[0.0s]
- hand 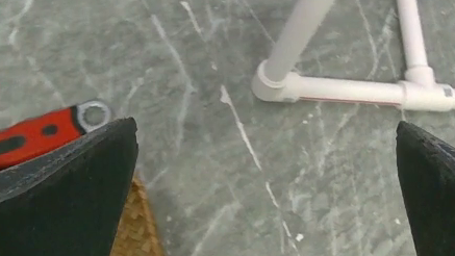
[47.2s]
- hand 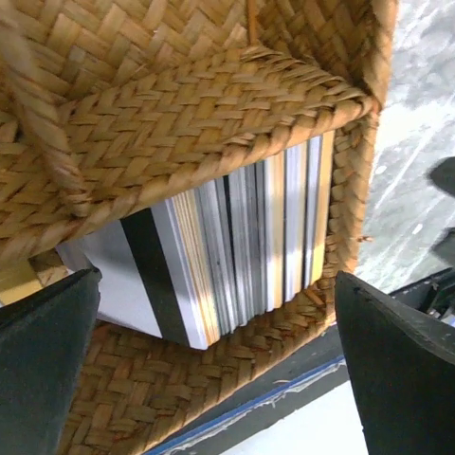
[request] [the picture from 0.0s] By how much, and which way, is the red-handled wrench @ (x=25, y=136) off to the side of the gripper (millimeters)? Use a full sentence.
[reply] The lateral offset of the red-handled wrench @ (x=25, y=136) from the gripper fingertips is 227 mm to the left.
